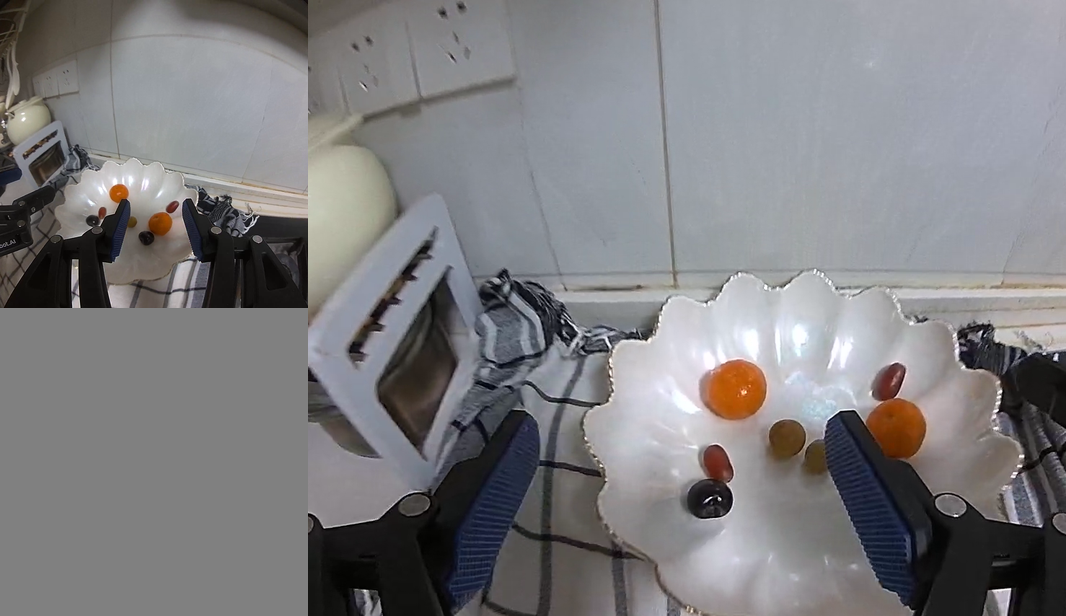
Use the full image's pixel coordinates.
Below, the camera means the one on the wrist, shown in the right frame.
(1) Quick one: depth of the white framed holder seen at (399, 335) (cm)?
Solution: 25.6
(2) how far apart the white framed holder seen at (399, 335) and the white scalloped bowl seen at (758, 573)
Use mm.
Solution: 280
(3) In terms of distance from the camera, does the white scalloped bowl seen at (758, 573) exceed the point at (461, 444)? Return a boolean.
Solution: false
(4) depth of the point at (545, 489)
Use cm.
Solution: 29.4
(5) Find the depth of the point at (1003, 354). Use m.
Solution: 0.315
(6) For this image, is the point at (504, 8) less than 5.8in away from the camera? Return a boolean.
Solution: false
